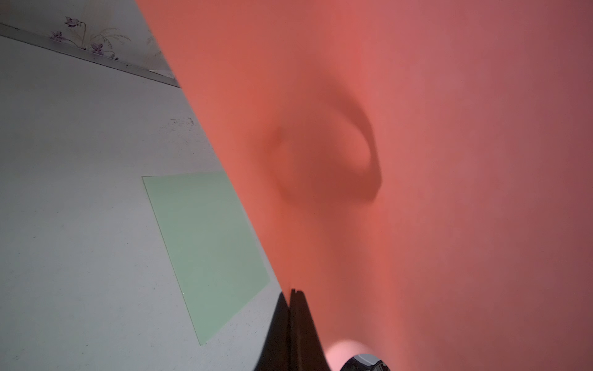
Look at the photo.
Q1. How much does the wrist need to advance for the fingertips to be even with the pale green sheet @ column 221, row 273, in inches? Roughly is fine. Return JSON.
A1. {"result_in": 10}

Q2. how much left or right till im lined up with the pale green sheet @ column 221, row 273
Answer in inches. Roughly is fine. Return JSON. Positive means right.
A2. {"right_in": -6}

